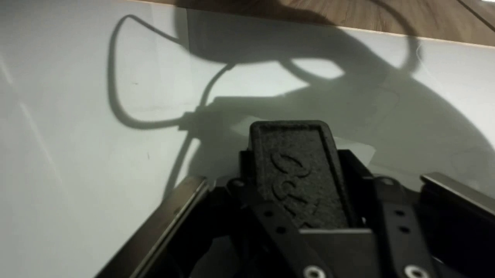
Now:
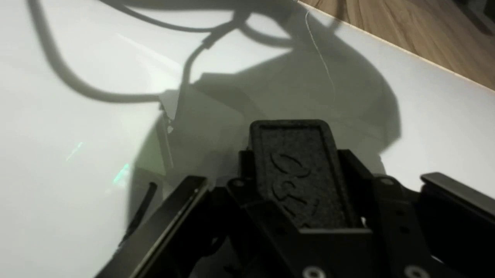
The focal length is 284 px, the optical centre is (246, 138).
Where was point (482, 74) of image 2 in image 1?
out of view
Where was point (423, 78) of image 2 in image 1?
out of view
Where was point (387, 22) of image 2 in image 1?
out of view
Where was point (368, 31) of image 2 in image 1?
out of view
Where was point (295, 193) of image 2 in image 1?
moved
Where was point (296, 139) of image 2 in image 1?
moved
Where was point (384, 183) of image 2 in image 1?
on the gripper
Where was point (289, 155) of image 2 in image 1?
moved
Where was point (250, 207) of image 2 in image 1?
on the gripper
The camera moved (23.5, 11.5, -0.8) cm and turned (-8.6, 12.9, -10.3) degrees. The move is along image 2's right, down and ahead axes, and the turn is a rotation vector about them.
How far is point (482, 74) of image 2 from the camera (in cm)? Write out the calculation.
Same point in image 1: out of view, so can't triangulate
Depth ≈ 54.3 cm
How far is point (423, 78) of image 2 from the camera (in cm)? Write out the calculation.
Same point in image 1: out of view, so can't triangulate
Depth ≈ 46.5 cm
